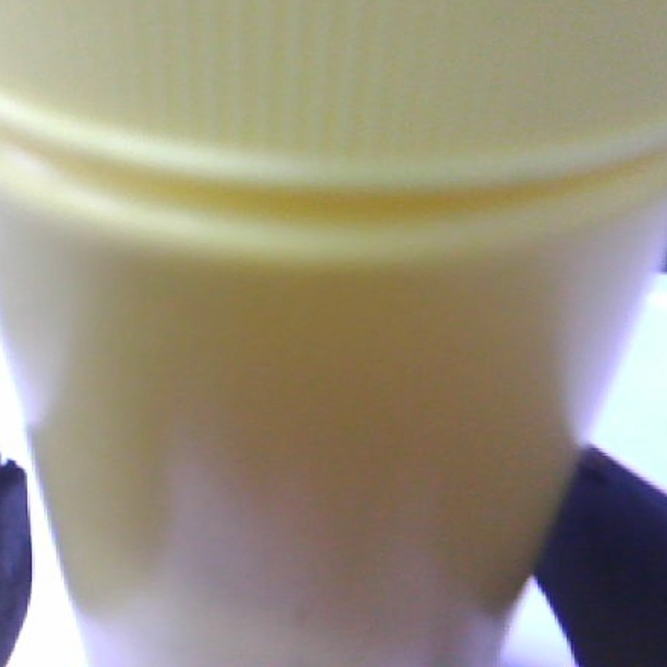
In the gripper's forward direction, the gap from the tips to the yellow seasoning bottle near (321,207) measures 1 cm.
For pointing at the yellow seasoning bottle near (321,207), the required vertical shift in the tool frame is up.
